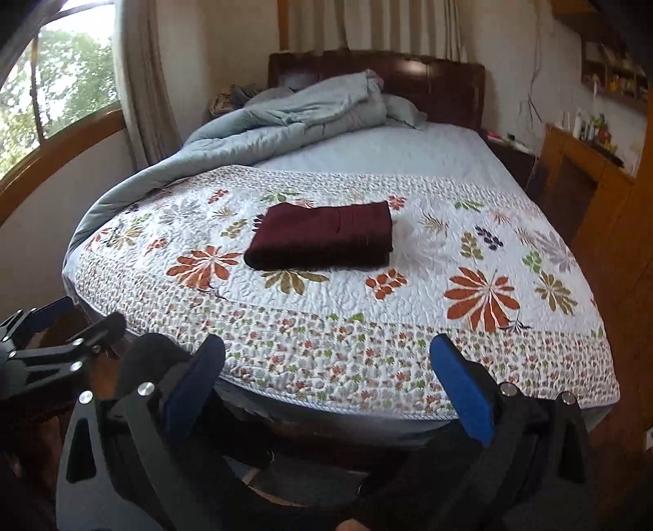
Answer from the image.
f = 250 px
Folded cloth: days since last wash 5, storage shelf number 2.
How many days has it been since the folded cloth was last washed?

The folded cloth was last washed 5 days ago.

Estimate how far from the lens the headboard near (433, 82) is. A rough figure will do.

Around 1.41 m

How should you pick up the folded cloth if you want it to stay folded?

Grip all its layers together

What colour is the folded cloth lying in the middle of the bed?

The folded cloth is dark maroon.

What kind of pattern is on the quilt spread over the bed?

Flowers and leaves

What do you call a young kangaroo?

A joey

